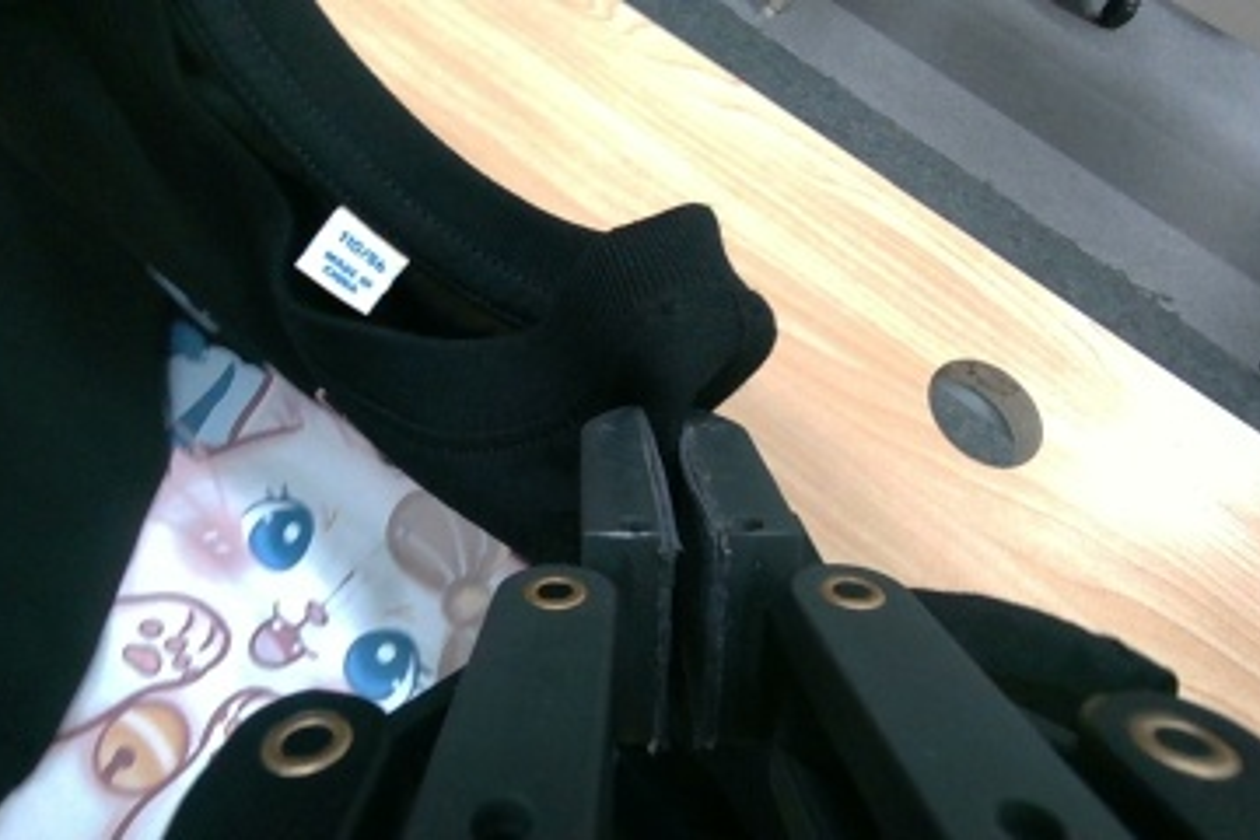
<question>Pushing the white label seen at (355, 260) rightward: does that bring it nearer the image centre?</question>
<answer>Yes</answer>
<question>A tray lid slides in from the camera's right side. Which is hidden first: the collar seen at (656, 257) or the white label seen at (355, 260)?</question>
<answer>The collar</answer>
